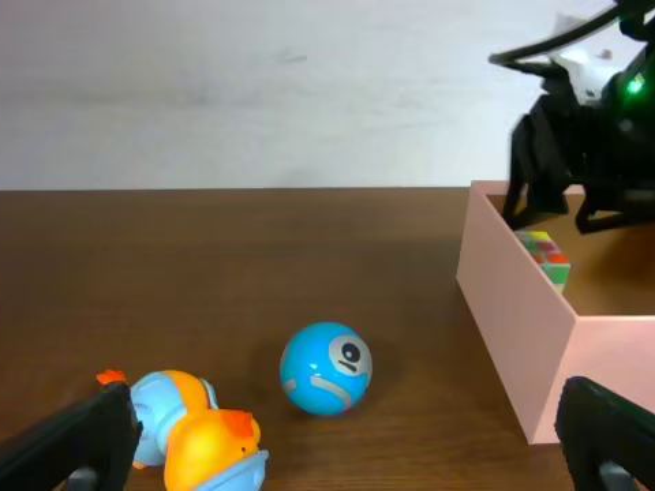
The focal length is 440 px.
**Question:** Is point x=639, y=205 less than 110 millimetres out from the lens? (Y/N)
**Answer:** N

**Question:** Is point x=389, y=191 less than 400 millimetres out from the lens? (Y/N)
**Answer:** N

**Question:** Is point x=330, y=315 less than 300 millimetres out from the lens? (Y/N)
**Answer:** N

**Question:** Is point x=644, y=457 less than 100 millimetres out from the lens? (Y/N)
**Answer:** Y

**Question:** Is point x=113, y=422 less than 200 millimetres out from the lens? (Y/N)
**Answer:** Y

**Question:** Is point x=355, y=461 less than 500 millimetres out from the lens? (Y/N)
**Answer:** Y

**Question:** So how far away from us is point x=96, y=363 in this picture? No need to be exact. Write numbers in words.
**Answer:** three hundred thirty-nine millimetres

